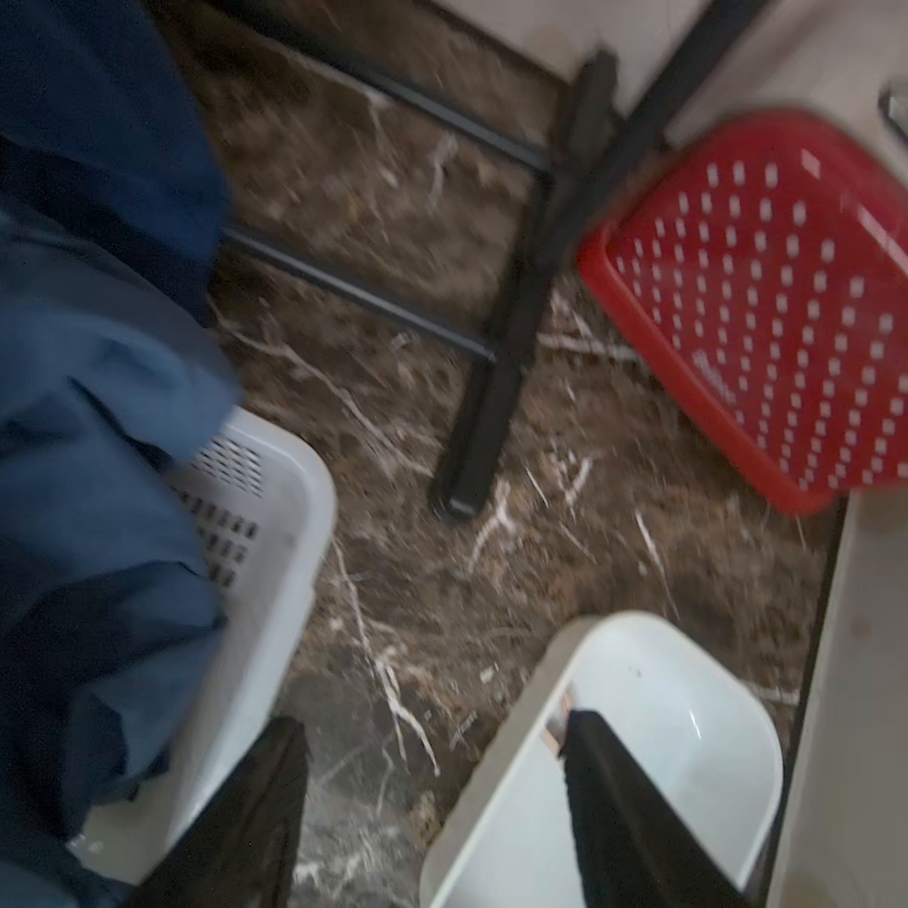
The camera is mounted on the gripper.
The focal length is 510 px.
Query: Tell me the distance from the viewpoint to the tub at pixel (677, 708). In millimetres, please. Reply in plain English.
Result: The distance between the lens and the tub at pixel (677, 708) is 382 mm.
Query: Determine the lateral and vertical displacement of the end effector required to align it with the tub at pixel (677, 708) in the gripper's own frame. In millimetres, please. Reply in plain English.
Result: Aligning the claw with the tub at pixel (677, 708) in the gripper's frame takes 180 mm right and 245 mm down.
